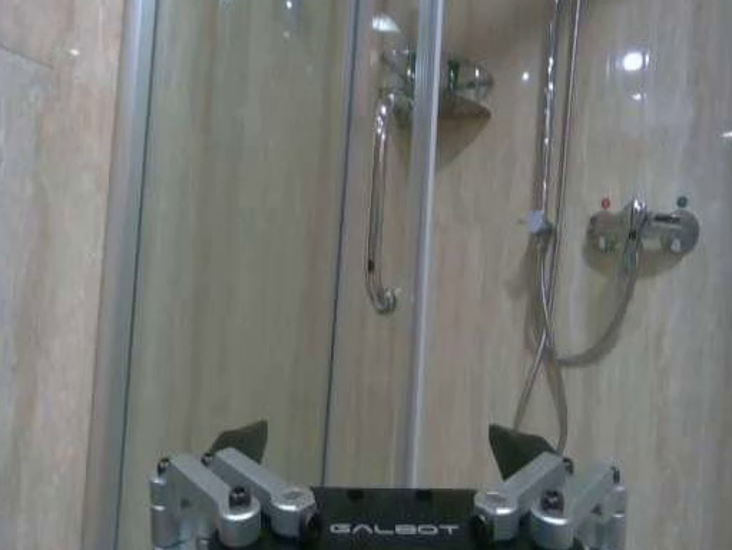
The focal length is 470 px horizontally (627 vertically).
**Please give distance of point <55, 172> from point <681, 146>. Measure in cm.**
119.8

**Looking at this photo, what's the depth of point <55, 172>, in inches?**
23.4

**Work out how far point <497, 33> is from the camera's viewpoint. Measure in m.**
1.279

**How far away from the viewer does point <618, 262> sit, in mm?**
1078

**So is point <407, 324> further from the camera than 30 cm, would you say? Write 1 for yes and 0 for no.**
1

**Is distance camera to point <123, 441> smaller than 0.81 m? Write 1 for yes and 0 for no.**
1

